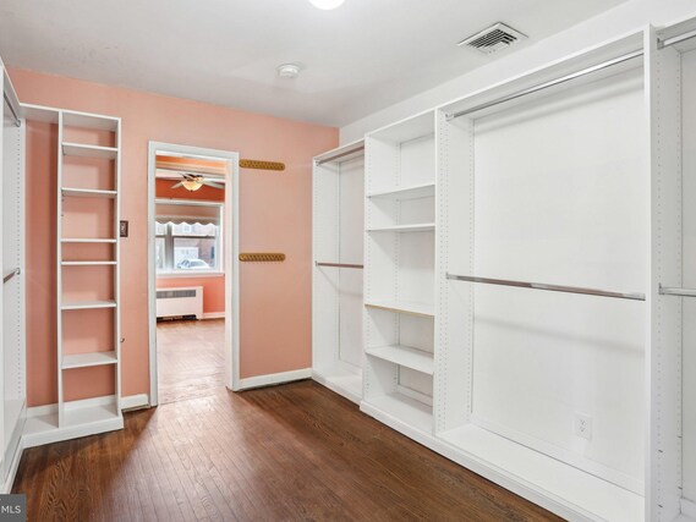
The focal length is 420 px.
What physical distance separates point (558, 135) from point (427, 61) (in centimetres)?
100

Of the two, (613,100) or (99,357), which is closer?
(613,100)

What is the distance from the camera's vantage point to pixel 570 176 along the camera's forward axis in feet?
7.82

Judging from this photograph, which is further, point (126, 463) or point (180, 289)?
point (180, 289)

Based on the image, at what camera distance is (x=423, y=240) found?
3318 mm

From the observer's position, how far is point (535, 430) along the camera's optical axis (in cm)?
257

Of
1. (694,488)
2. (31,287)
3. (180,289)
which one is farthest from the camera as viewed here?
(180,289)

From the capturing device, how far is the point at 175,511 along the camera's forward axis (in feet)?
6.72

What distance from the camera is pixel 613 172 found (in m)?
2.20

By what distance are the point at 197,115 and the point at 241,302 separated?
5.58 feet

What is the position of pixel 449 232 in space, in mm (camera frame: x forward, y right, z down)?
(2765, 664, -185)

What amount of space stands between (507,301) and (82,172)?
319cm

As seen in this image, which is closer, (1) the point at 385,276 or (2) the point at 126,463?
(2) the point at 126,463

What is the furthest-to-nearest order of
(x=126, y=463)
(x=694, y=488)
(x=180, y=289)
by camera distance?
1. (x=180, y=289)
2. (x=126, y=463)
3. (x=694, y=488)

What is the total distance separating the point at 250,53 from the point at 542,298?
2.39 metres

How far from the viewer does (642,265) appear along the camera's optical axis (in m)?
2.10

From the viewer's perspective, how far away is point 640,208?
2.10m

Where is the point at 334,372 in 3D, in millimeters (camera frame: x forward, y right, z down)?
(4181, -139, 1119)

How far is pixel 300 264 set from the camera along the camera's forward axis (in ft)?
13.7

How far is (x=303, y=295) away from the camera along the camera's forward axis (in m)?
4.19

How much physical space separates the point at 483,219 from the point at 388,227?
2.20 ft

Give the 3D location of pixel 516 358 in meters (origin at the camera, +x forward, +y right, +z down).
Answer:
(2.66, 1.06, 0.62)

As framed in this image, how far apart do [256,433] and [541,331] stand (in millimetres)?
2017
